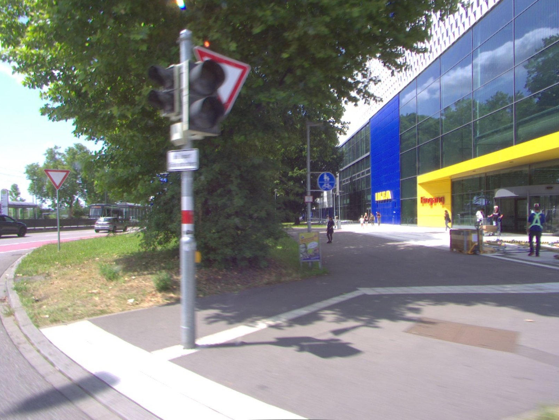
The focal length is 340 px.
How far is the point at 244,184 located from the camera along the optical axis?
29.9ft

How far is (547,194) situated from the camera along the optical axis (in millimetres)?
19481

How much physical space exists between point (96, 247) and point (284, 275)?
8.24 m

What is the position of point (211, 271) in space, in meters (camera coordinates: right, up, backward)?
(-1.66, -1.43, -8.37)

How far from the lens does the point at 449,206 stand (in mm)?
31161

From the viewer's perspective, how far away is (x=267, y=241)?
876 cm

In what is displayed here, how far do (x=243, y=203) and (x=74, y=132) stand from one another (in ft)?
19.0

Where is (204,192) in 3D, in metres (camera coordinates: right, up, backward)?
(-1.87, 0.42, -8.59)

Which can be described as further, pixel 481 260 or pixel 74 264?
pixel 481 260

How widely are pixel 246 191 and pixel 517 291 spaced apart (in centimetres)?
681

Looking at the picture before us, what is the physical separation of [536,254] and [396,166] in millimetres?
30172

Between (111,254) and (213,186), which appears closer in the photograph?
(213,186)

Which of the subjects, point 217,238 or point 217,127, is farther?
point 217,238

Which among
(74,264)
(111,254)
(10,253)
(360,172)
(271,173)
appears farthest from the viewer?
(360,172)

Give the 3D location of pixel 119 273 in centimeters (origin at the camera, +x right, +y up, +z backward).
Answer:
(-347, -132, -754)

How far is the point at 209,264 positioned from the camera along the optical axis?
8702mm

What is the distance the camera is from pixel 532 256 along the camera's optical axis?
488 inches

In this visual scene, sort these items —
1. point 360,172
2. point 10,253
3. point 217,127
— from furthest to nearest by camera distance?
point 360,172, point 10,253, point 217,127

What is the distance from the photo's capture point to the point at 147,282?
7.21 meters

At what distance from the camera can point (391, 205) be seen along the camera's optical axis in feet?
141

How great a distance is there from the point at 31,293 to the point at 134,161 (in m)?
4.31

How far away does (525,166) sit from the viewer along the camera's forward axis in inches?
870

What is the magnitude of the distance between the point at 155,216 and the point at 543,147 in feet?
61.9
